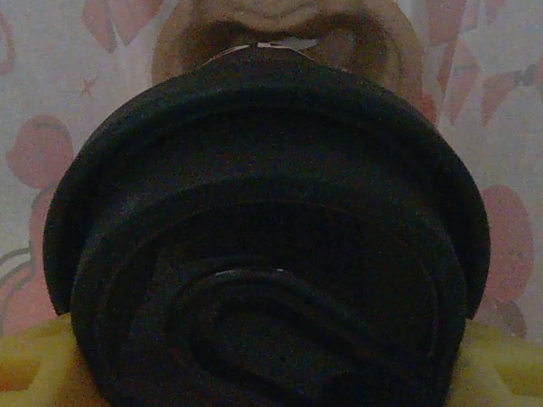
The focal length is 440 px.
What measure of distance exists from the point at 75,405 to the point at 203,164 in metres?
0.048

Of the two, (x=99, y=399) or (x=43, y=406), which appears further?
(x=99, y=399)

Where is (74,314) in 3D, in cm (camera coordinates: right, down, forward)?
(-3.3, 1.9, 7.4)

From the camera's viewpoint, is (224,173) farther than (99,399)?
No

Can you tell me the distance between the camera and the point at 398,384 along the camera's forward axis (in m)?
0.082

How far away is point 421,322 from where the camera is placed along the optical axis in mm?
78

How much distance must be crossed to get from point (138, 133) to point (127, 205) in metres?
0.014

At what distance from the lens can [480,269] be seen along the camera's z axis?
0.089 m

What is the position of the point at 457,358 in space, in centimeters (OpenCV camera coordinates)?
(3.3, 2.7, 8.0)

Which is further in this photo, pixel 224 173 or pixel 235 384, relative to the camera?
pixel 235 384

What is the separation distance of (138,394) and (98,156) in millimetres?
46

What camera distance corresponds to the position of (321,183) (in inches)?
2.48

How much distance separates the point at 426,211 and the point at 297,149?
0.023m

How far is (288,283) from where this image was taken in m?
0.072

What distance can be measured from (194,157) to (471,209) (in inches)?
2.04

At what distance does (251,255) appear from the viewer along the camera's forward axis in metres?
0.071

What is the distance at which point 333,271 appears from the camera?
7.3cm

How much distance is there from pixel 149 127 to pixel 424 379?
6.6 centimetres

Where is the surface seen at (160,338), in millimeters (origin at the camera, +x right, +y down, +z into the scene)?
(-19, 24, 78)

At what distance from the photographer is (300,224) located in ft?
0.226

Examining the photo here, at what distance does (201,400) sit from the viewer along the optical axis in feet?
0.286
